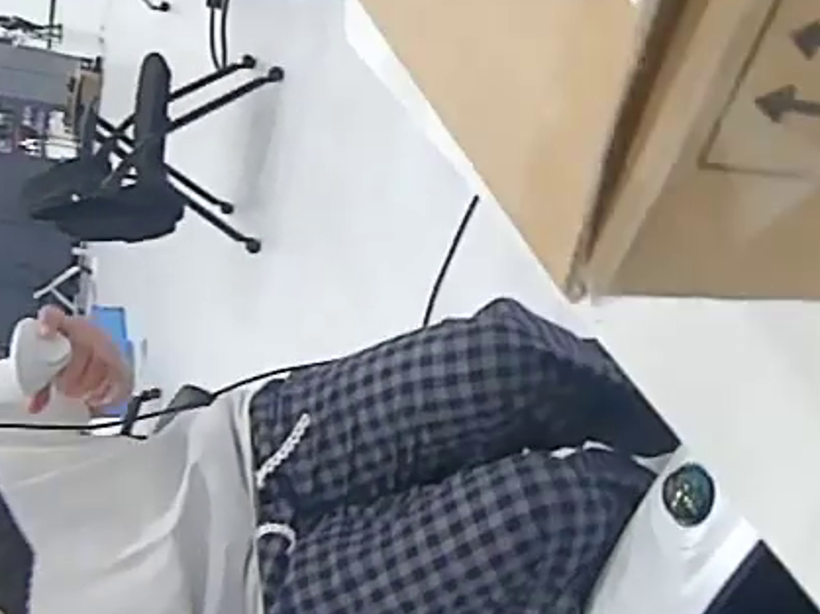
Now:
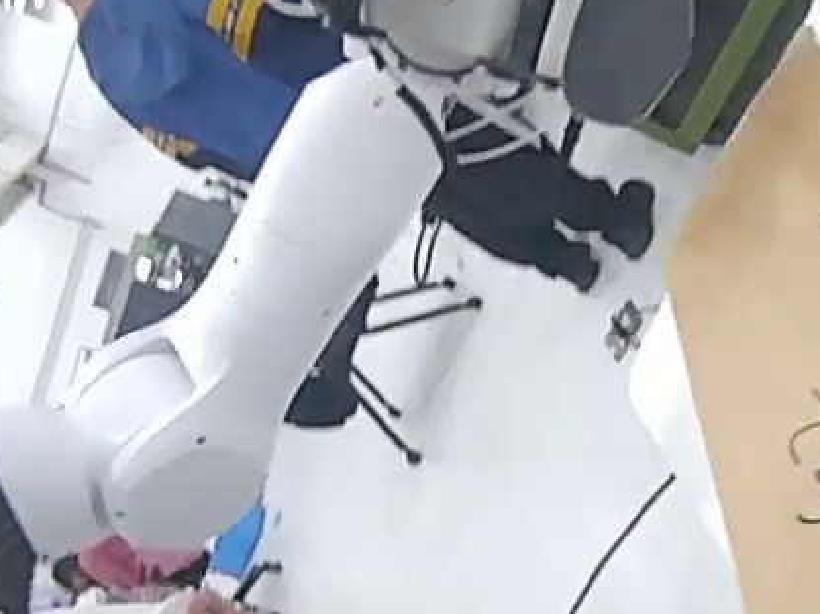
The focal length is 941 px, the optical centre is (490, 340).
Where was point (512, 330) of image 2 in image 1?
[321, 98]
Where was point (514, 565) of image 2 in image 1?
[364, 317]
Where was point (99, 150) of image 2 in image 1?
out of view
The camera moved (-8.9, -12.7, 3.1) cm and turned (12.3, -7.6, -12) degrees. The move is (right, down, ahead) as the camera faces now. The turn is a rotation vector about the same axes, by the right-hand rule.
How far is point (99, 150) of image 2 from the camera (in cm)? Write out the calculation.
Same point in image 1: out of view, so can't triangulate
Estimated depth ≈ 619.9 cm
